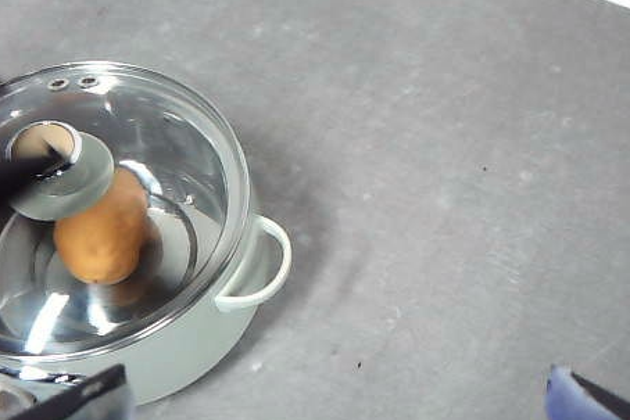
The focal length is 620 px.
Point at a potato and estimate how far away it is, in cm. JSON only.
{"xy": [100, 240], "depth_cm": 45.7}
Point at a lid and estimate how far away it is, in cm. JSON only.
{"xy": [113, 117], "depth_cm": 48.7}
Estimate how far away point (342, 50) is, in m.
0.68
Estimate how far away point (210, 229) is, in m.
0.51
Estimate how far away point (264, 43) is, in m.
0.68
